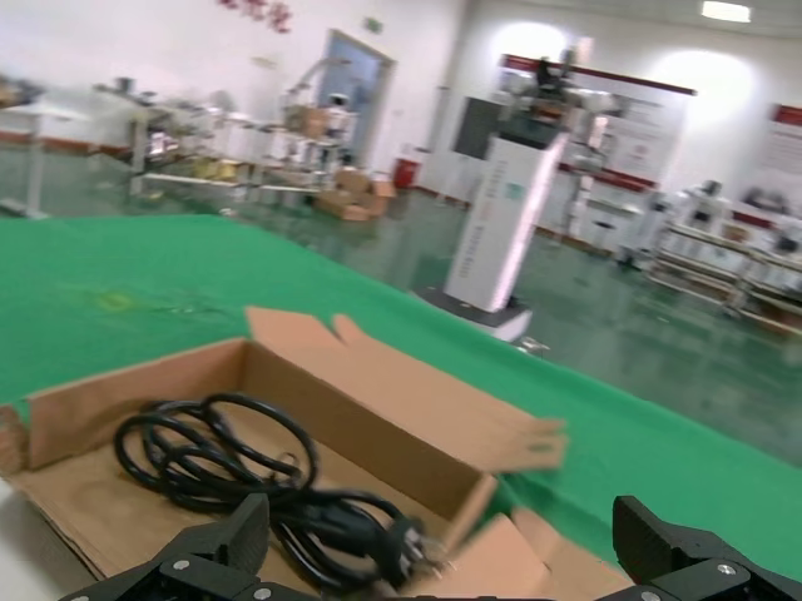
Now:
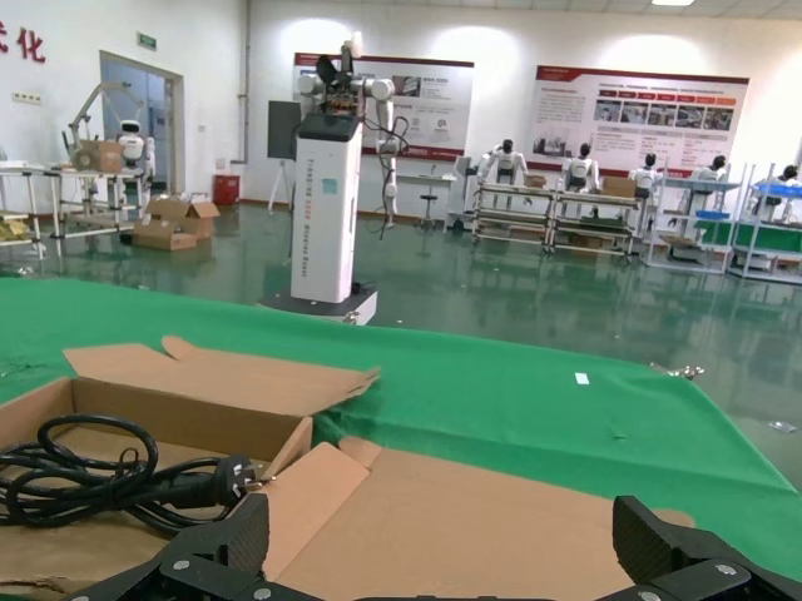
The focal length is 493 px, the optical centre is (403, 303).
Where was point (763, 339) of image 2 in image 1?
out of view
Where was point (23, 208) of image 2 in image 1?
[236, 155]
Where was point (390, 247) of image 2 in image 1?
[549, 266]
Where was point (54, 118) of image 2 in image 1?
[280, 82]
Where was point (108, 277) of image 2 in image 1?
[284, 231]
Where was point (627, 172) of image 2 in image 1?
out of view
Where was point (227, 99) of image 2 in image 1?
[428, 89]
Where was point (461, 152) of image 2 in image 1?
[654, 184]
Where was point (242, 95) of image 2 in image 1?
[443, 88]
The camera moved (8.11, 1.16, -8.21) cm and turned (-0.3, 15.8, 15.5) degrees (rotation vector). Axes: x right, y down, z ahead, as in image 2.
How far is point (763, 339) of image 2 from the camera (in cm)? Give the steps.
In image 1: out of view, so can't triangulate
Depth: about 349.7 cm
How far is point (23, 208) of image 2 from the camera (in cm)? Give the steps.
In image 1: (236, 155)
Lens distortion: small
Without the rotation = (236, 155) rotated by (0.3, -15.8, -15.5) degrees = (23, 207)
Shift in y = 207 - 208 = -1 px, too small to triangulate
Depth: about 446.4 cm
